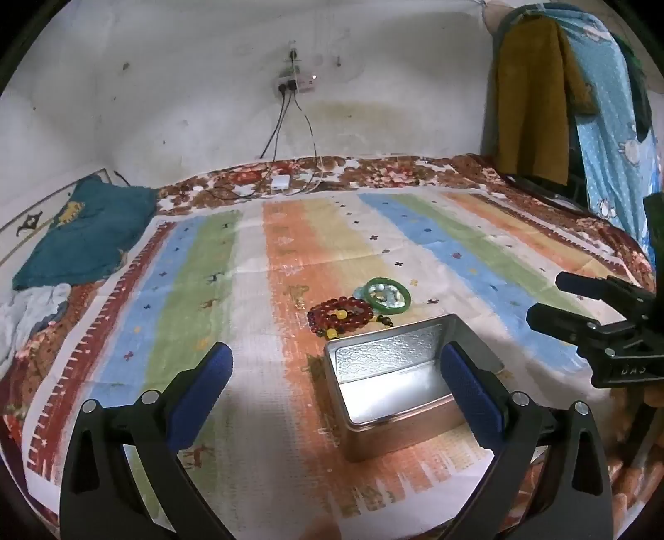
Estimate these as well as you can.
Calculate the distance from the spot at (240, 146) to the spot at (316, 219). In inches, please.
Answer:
About 26.0 inches
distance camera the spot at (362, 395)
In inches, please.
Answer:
About 9.6 inches
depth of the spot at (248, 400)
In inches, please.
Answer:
About 9.1 inches
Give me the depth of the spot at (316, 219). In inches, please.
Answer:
About 26.0 inches
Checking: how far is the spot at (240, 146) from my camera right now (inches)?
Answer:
About 39.0 inches
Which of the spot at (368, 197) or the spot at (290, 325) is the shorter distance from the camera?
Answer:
The spot at (290, 325)
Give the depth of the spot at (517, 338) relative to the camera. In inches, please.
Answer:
About 11.2 inches
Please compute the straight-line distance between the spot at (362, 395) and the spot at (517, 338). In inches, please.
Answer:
About 9.2 inches
